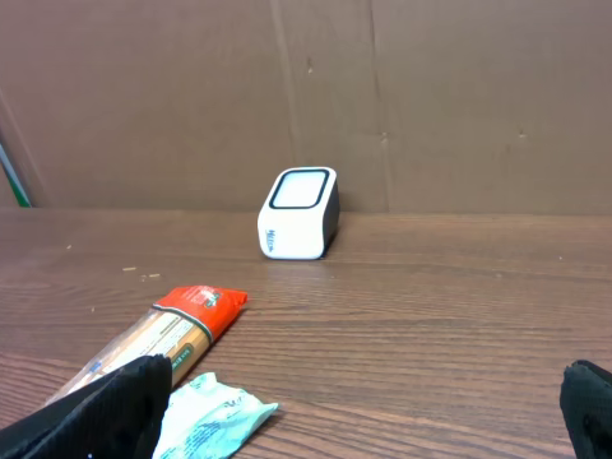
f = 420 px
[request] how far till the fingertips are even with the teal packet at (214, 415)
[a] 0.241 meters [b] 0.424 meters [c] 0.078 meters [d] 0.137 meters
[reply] d
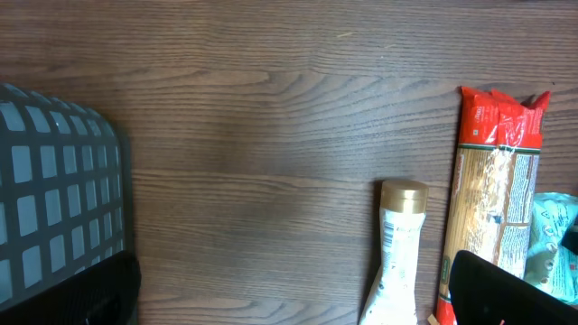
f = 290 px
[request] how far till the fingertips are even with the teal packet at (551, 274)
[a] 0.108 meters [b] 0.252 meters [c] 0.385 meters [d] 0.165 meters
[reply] d
